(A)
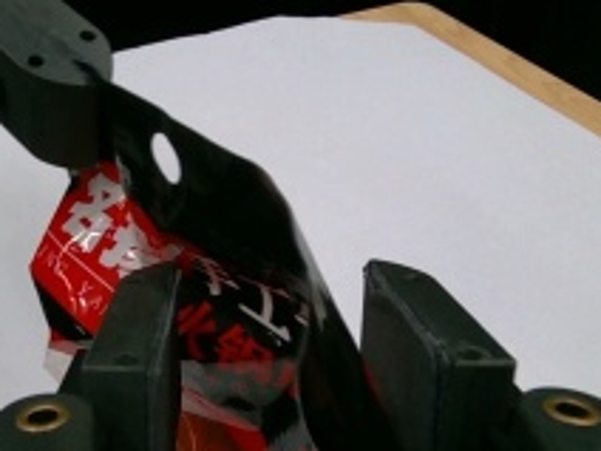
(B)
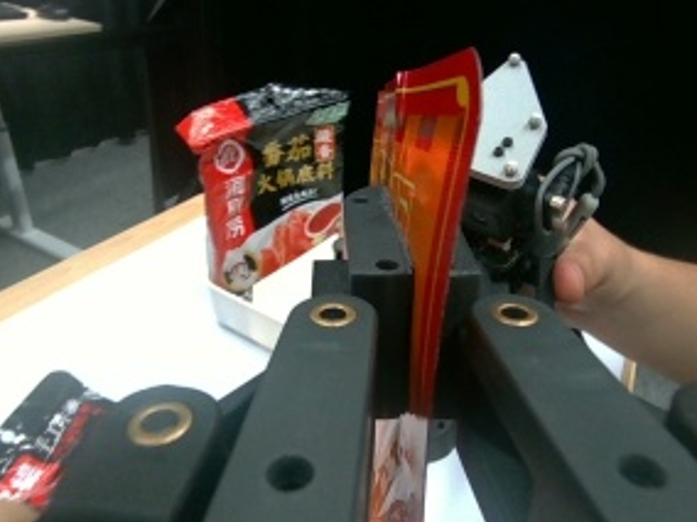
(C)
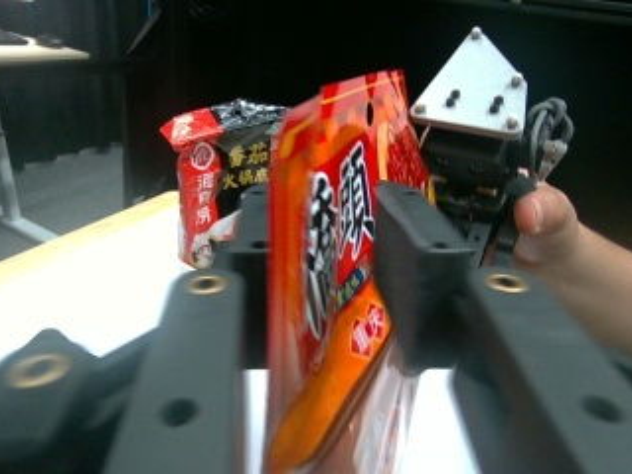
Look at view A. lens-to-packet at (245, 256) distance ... 9.3 centimeters
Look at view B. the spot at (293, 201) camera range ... 48.5 centimeters
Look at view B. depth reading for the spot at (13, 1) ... 188.4 centimeters
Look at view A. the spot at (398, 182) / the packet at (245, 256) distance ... 33.5 centimeters
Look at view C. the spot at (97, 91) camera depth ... 245.7 centimeters
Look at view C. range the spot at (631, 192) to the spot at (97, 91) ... 259.3 centimeters
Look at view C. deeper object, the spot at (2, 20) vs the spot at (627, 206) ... the spot at (2, 20)
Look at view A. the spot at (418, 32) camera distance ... 59.7 centimeters
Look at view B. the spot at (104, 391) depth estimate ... 42.7 centimeters
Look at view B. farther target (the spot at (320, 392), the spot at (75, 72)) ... the spot at (75, 72)
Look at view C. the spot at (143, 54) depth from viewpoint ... 139.9 centimeters
